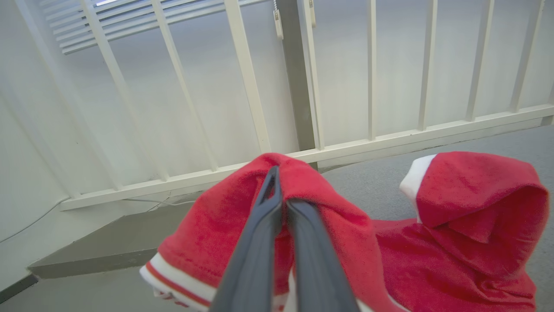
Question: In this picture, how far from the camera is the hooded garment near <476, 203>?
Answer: 17.1 cm

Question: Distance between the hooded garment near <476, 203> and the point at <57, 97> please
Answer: 116.6 cm

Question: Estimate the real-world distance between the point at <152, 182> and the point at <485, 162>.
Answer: 91.7 cm

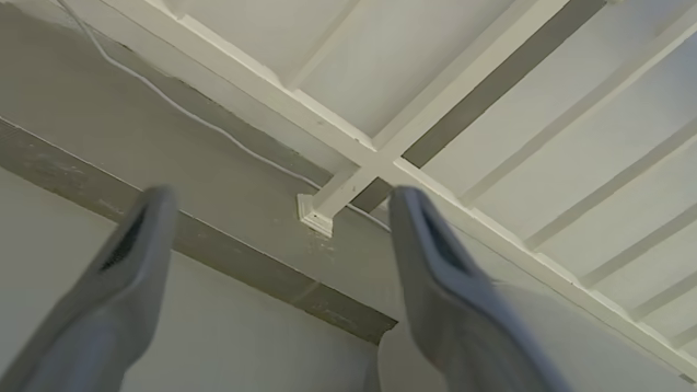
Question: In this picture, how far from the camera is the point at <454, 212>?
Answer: 98.7 cm

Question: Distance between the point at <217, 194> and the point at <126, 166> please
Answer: 15.7 cm

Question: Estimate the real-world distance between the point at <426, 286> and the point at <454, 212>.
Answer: 91.8 cm

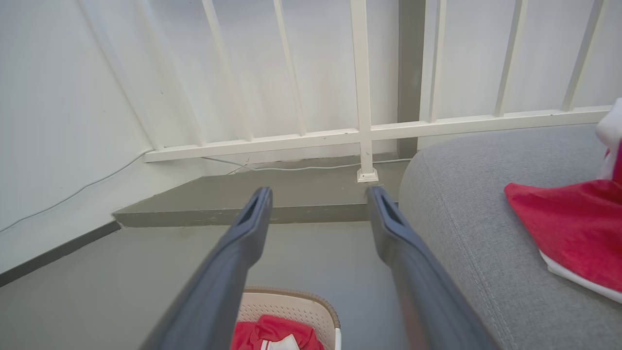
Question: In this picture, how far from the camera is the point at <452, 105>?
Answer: 89.2 cm

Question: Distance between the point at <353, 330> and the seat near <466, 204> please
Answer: 37.8 cm

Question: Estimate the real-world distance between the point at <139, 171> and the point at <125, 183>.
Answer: 7.0 cm

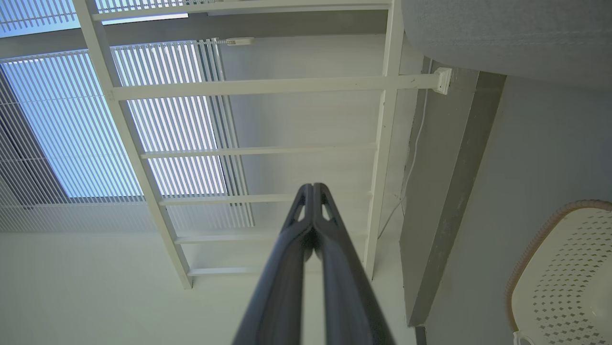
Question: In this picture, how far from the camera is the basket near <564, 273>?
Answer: 38.8 cm

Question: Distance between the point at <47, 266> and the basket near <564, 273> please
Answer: 193.6 cm

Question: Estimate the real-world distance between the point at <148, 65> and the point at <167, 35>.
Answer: 12.8 cm

